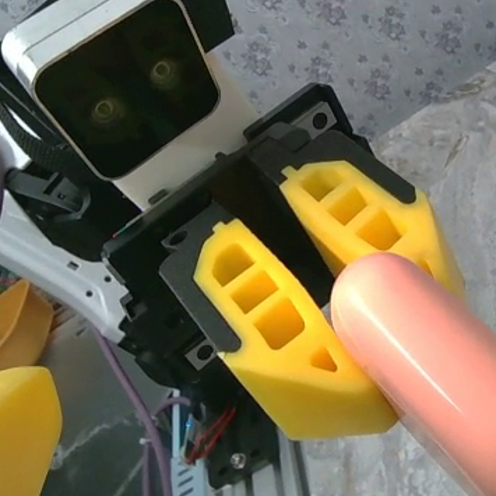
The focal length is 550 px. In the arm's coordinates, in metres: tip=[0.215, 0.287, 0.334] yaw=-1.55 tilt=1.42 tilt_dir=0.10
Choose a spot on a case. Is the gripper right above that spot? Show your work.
Case: at (464, 404)
Spot straight below the gripper: (361, 431)
Offset right in the picture: about 0.024 m
Offset up in the picture: about -0.009 m, after correcting for the viewing angle (in raw pixels, the point is above the landing spot)
Picture right, in the arm's axes = (cos(yaw), sin(yaw)) = (cos(-1.55), sin(-1.55)) = (0.021, -1.000)
Picture up, in the arm's axes = (-sin(yaw), cos(yaw)) = (1.000, 0.021)
Move = offset right * picture right + offset up * picture up = 0.024 * (0.021, -1.000) + (-0.009) * (1.000, 0.021) = (-0.008, -0.024) m
Target = tip + move = (0.215, 0.287) + (-0.008, -0.024) = (0.207, 0.263) m
Distance to move = sqrt((-0.008)^2 + (-0.024)^2) = 0.025 m
Lined up (within 0.02 m)? 0.025 >= 0.02, so no
